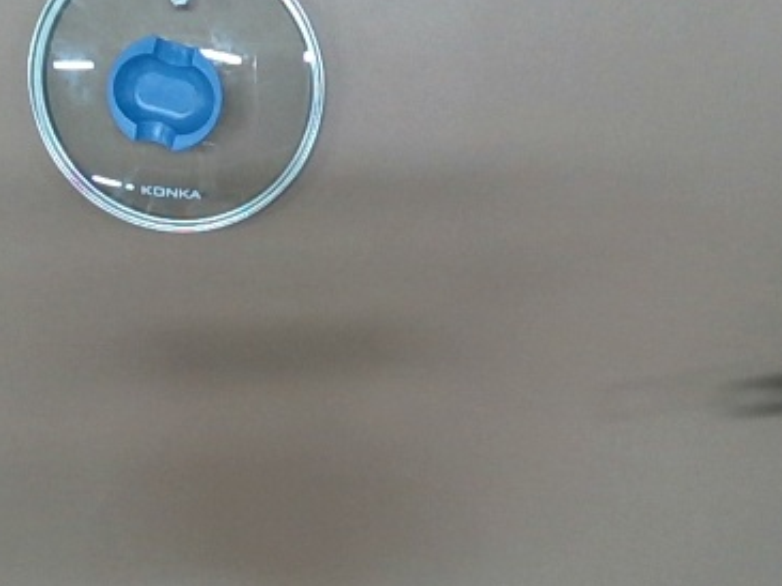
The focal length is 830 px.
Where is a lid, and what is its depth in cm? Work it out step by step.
Location: (178, 80)
Endpoints: (30, 81), (323, 81)
Apparent span = 323 - 30 = 293 px
True span ≈ 16.9 cm
Distance = focal length · true span / apparent span = 830 · 16.9 / 293 = 47.9 cm
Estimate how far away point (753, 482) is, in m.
0.58
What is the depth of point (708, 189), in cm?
51.2
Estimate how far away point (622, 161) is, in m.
0.51
